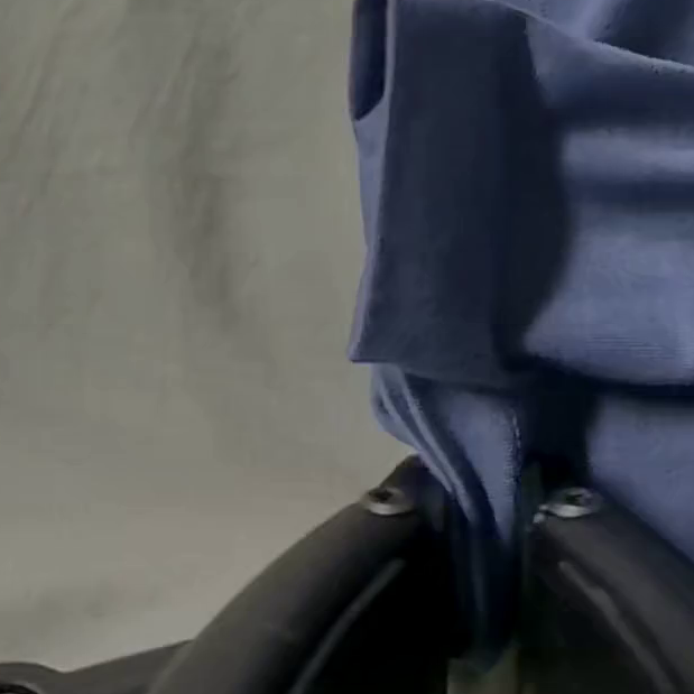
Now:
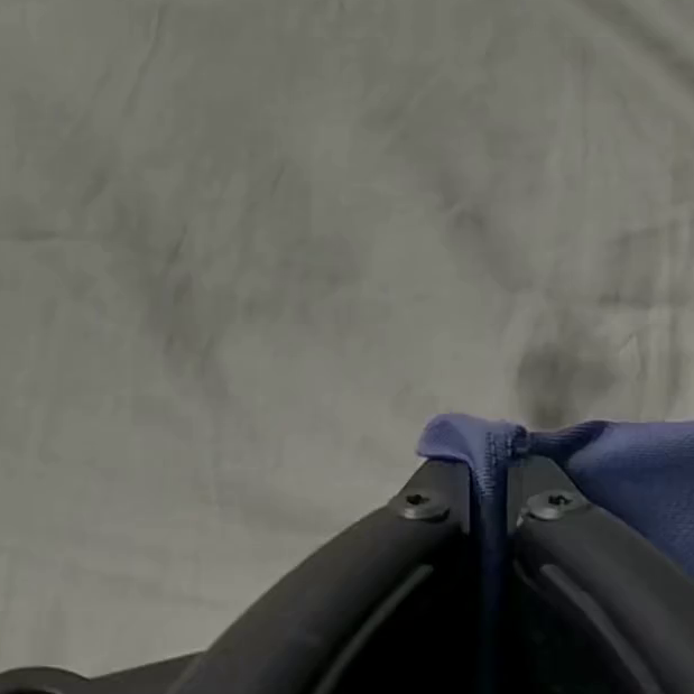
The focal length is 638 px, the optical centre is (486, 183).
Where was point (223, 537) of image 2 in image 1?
[191, 132]
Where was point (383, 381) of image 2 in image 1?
[341, 12]
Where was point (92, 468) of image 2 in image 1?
[87, 101]
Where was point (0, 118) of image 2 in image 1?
out of view
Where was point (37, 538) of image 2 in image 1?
[28, 166]
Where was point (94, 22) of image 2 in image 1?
out of view
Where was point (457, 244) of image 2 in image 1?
out of view
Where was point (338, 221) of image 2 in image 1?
out of view
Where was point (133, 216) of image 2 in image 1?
out of view
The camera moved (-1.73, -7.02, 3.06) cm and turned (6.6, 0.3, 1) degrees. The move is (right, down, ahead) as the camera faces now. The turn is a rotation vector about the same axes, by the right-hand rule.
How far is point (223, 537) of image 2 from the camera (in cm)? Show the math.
Same point in image 1: (191, 132)
Lens distortion: too large to triangulate
Estimated depth ~ 11.5 cm
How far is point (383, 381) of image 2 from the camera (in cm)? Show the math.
Same point in image 1: (341, 12)
Lens distortion: too large to triangulate
Estimated depth ~ 13.7 cm
